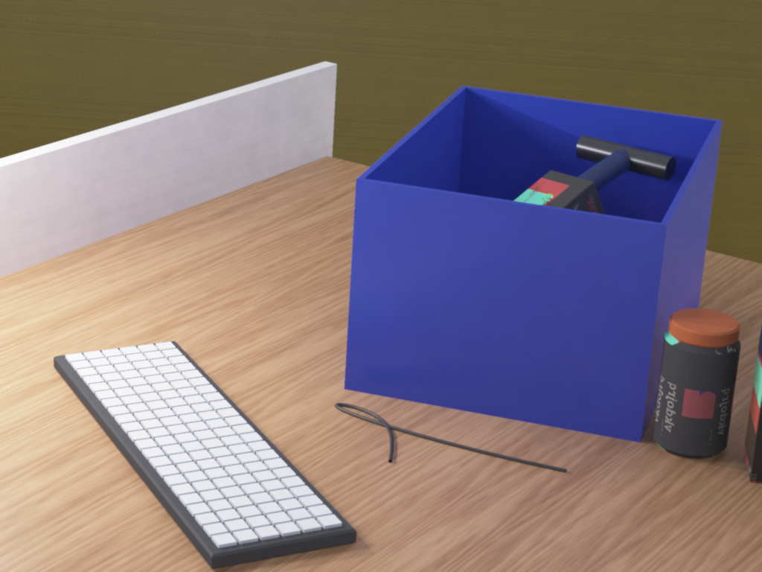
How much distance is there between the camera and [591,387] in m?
1.78

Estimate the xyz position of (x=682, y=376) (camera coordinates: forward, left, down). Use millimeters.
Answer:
(1730, -280, 84)

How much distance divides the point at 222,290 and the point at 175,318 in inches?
3.93

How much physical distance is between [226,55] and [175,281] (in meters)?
2.20

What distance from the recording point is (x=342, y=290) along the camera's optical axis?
2.12 m

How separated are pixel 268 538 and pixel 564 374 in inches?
15.32

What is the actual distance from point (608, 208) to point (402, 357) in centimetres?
41.7

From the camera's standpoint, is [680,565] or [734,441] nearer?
[680,565]

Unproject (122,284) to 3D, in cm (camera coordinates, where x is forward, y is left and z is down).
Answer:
(209.9, 29.2, -0.2)

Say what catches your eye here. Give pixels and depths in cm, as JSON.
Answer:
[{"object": "keyboard", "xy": [202, 456], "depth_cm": 166.5}]

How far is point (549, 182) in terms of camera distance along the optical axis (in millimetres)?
1932

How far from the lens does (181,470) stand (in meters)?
1.64

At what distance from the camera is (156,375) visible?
182.9 centimetres

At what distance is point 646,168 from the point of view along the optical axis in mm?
2021

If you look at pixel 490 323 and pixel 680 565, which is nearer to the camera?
pixel 680 565

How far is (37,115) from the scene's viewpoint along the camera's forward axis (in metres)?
4.32

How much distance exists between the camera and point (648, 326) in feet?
5.73

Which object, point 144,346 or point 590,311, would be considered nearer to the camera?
point 590,311
